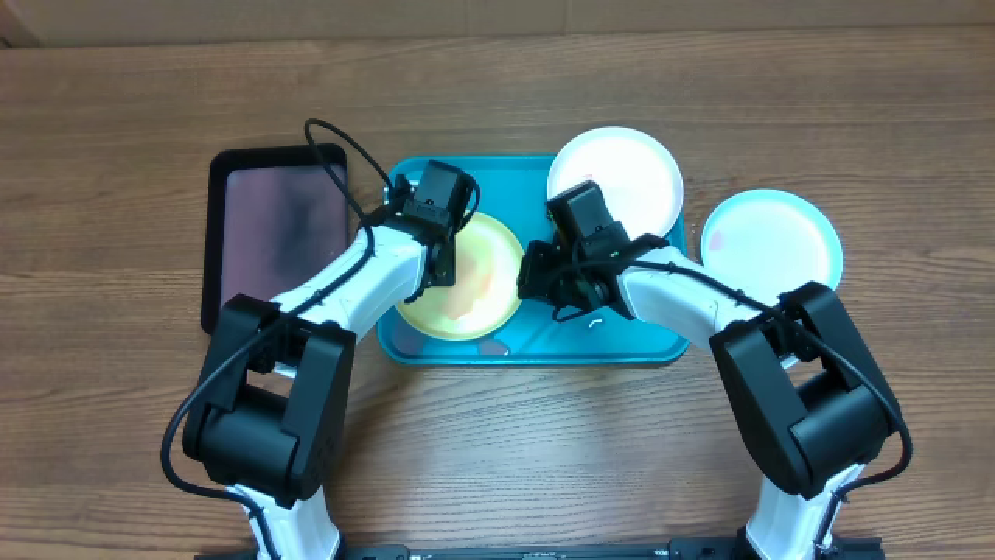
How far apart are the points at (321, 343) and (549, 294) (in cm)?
41.8
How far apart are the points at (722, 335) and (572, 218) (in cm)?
28.0
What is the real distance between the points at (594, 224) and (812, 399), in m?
0.306
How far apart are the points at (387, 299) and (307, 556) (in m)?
0.238
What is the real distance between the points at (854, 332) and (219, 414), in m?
0.441
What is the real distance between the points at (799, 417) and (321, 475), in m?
0.336
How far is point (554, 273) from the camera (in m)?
0.833
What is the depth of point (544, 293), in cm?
84.7
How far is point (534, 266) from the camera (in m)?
0.843
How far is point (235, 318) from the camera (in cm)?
48.0
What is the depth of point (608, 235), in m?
0.744
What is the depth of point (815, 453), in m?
0.479
